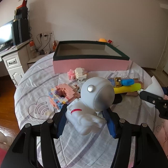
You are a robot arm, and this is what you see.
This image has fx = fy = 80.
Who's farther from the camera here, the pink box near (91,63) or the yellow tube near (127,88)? pink box
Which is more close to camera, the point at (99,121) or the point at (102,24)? point at (99,121)
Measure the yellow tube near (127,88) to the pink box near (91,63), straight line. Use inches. 5.7
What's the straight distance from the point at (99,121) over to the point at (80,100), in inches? 1.4
